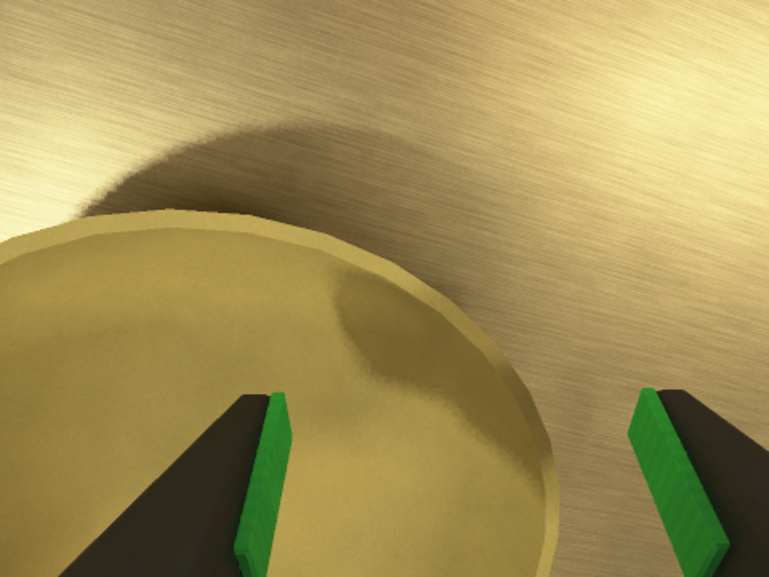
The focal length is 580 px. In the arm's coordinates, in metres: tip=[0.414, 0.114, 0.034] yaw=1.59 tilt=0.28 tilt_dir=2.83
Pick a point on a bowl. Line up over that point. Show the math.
Bowl: at (157, 350)
Going straight down, the gripper lands at: (441, 354)
Offset right in the image ≈ -0.065 m
Offset up in the image ≈ -0.003 m
Image right, in the arm's axes = (cos(yaw), sin(yaw)) = (cos(1.59), sin(1.59)) = (-0.019, 1.000)
Image up, in the arm's axes = (-sin(yaw), cos(yaw)) = (-1.000, -0.019)
Move = offset right · image right + offset up · image up = -0.065 · (-0.019, 1.000) + (-0.003) · (-1.000, -0.019) = (0.004, -0.065) m
Target = tip + move = (0.414, 0.114) + (0.004, -0.065) = (0.418, 0.049) m
Length of the move = √(0.004² + (-0.065)²) = 0.065 m
Lined up before moving (within 0.02 m)? 0.065 ≥ 0.02, so no
